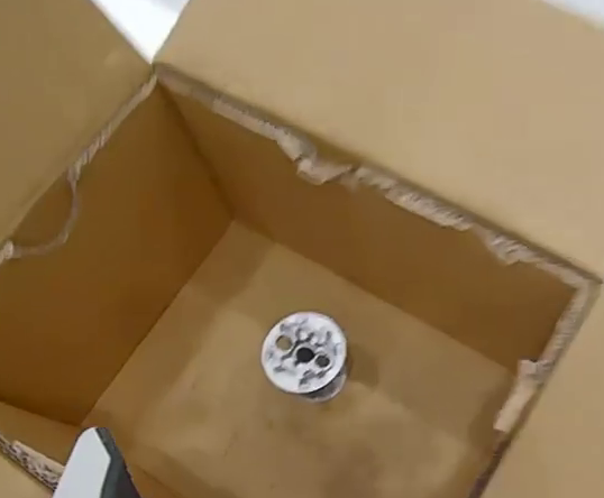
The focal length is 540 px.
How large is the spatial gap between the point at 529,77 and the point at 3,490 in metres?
0.34

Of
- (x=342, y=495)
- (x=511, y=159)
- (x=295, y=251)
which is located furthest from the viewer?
(x=295, y=251)

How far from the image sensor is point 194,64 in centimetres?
37.8

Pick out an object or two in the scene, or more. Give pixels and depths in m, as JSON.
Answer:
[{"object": "open box", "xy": [423, 61], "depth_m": 0.323}]

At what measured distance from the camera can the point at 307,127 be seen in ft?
1.10

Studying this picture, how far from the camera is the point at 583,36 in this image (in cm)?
29.8

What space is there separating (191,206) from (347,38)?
0.617 ft

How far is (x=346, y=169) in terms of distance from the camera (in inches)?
13.03

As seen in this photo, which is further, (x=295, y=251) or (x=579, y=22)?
(x=295, y=251)

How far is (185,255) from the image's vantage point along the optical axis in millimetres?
477

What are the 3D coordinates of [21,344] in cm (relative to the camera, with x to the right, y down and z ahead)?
(-18.3, 6.7, 38.1)

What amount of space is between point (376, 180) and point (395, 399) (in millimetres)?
175

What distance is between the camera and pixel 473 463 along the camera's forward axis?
0.36m

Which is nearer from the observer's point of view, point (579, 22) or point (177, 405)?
point (579, 22)

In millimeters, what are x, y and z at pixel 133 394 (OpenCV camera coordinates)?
(-137, 121, 447)

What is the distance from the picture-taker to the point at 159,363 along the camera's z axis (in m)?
0.46

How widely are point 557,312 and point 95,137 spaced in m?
0.30

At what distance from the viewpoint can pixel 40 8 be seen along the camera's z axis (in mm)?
371
